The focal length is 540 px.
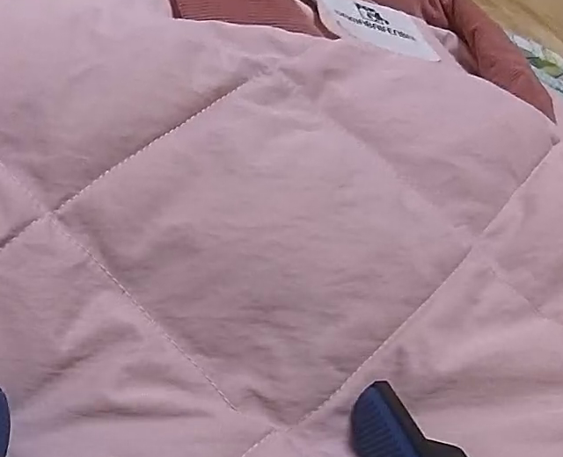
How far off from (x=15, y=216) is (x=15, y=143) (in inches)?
0.73

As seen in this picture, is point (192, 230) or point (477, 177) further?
point (477, 177)

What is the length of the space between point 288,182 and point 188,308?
3.9cm

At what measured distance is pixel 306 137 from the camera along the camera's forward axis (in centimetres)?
13.3

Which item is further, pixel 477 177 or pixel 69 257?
pixel 477 177

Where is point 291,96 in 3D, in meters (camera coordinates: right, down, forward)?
(0.003, -0.035, 0.141)

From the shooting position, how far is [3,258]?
3.76 inches

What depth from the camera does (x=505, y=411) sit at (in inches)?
4.10

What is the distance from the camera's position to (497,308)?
0.122 metres

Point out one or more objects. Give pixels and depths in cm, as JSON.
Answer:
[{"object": "pink quilted jacket", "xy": [145, 260], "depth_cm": 10.4}]

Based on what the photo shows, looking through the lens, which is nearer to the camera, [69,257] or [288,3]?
[69,257]

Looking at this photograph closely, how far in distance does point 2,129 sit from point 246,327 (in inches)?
2.73

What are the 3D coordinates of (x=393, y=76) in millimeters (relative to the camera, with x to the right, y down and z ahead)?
(36, -47, 164)

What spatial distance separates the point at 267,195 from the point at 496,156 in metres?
0.081

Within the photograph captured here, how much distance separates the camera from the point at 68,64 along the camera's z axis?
126mm

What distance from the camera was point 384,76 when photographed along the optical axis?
16.2 cm

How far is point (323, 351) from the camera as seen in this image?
10.3 centimetres

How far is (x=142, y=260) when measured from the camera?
104 millimetres
